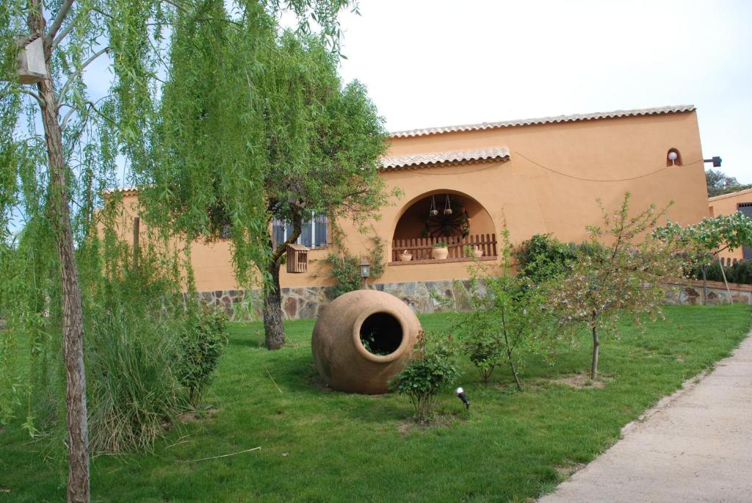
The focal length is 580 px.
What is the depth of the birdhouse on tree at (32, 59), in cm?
343.4
